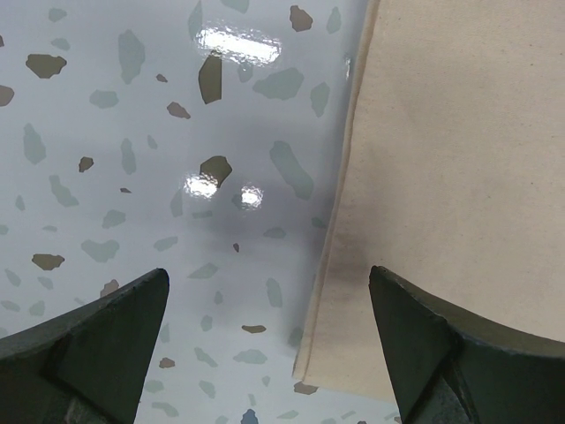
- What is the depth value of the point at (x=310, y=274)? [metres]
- 0.188 metres.
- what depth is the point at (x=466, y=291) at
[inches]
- 7.2 inches.
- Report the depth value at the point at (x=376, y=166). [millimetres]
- 164 millimetres.
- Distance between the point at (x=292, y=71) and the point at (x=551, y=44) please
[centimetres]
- 10.7 centimetres.
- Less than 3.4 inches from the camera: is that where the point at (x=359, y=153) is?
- No.
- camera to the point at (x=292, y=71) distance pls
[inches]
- 6.0 inches.
